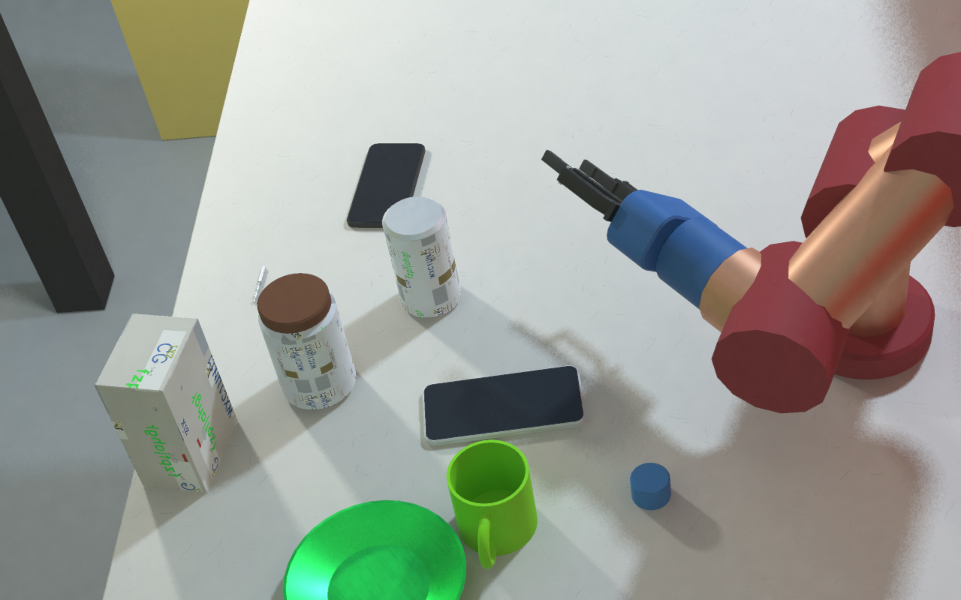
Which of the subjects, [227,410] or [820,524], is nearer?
[820,524]

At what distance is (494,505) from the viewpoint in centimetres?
127.8

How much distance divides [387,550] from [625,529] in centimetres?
22.1

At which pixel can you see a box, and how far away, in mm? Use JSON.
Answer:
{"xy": [167, 402], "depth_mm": 1331}

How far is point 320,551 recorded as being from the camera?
1.344m

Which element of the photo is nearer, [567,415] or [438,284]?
[567,415]

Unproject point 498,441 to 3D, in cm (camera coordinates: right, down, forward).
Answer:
(1.6, 12.9, 132.8)

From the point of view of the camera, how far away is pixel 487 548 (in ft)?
4.170

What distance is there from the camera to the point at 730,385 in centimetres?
128.4

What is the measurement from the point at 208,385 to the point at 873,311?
644 millimetres

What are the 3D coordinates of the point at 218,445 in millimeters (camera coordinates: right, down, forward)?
(-261, 144, 1446)

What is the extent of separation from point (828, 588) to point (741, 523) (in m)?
0.100

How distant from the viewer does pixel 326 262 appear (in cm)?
163.9

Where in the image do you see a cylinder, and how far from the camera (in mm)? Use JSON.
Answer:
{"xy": [650, 486], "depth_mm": 1331}

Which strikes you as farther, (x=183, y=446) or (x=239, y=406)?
(x=239, y=406)

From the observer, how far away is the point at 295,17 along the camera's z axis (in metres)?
1.993

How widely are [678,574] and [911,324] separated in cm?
35.1

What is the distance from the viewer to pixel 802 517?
1318mm

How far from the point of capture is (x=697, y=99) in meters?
1.756
